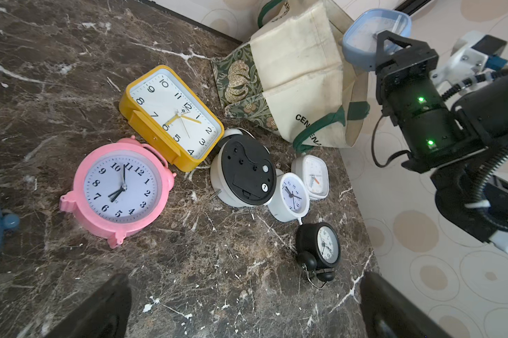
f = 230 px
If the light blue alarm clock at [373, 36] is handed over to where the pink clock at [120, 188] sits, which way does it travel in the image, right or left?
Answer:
left
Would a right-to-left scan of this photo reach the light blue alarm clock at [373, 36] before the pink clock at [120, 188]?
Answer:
yes
